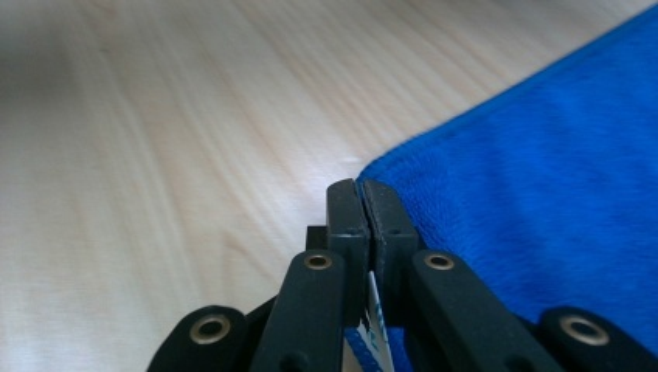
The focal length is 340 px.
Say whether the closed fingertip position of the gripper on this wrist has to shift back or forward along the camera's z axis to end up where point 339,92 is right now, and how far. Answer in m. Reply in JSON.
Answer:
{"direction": "forward", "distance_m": 0.033}

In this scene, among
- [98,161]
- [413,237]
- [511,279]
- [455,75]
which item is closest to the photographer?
[413,237]

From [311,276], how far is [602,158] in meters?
0.13

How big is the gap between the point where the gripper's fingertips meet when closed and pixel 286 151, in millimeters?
37

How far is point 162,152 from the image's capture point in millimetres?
131

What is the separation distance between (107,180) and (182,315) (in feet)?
0.20

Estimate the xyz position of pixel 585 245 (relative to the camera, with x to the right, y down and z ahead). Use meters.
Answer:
(0.086, 0.020, 0.111)

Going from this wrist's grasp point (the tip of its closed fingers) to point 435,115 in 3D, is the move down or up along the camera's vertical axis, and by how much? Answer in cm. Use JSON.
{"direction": "up", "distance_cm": 3.6}

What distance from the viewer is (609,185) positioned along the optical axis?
12.2 cm

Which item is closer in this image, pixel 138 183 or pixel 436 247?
pixel 436 247

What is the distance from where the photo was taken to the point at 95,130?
0.445 feet

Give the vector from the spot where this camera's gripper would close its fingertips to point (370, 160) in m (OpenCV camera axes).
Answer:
(0.007, -0.016, 0.017)

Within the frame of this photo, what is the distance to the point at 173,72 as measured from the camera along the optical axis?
0.15m

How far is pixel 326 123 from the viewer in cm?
13.8

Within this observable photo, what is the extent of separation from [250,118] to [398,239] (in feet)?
0.29

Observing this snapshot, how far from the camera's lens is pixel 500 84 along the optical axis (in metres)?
0.15

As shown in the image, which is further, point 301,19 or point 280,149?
point 301,19

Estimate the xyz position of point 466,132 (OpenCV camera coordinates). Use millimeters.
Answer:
(55, -21, 133)

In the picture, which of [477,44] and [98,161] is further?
[477,44]

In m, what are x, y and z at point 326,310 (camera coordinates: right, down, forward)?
(0.000, 0.021, 0.057)

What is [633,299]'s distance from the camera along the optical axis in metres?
0.10

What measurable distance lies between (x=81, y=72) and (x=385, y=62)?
0.451ft

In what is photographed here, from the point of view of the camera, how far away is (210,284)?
108mm

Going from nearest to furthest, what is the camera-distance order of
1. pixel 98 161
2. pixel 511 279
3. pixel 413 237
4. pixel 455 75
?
pixel 413 237 → pixel 511 279 → pixel 98 161 → pixel 455 75

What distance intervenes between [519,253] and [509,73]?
0.279ft

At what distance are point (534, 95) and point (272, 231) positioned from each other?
123 mm

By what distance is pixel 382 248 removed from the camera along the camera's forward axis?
0.247ft
